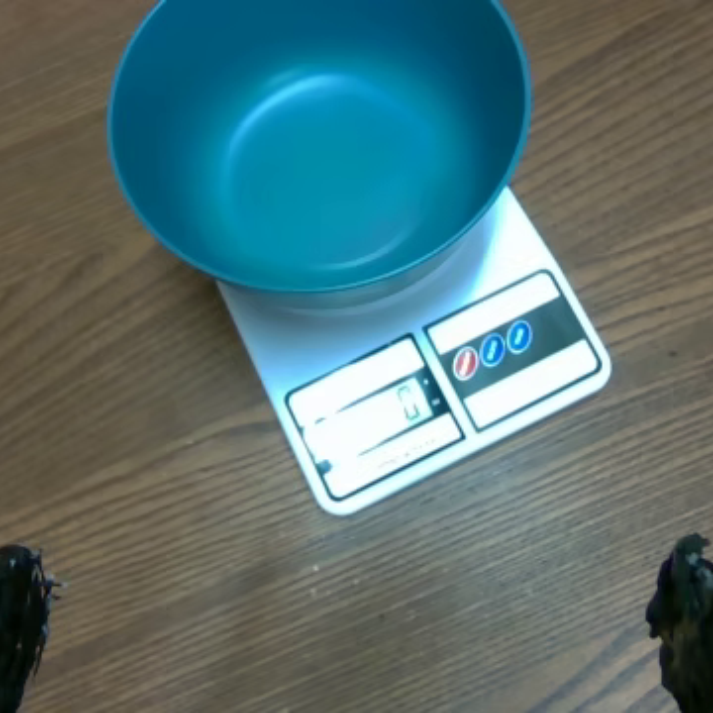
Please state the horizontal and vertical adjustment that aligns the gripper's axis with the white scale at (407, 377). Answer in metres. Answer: Right: 0.023 metres, down: 0.068 metres
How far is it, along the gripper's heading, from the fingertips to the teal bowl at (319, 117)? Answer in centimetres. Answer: Roughly 26.7 centimetres
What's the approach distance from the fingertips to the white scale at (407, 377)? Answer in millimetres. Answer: Roughly 196 millimetres
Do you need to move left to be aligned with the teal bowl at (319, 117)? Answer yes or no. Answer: Yes
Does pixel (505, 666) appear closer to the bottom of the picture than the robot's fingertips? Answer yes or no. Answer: Yes
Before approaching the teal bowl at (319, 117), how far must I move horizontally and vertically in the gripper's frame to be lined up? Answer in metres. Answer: Left: 0.019 metres, up: 0.039 metres
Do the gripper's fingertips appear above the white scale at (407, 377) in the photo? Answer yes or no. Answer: No
